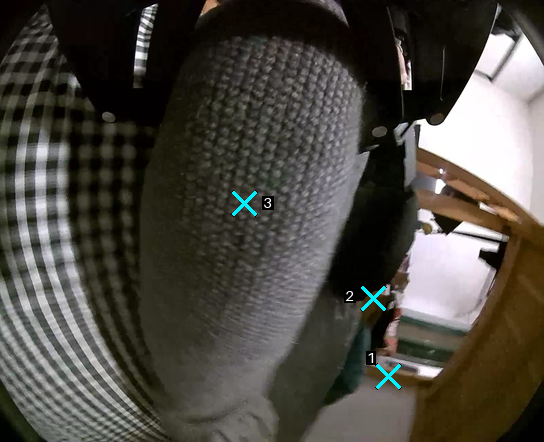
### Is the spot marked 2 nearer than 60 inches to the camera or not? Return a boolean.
true

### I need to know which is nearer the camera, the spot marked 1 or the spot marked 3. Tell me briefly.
The spot marked 3 is nearer.

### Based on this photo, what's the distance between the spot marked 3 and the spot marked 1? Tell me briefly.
The distance is about 61.0 inches.

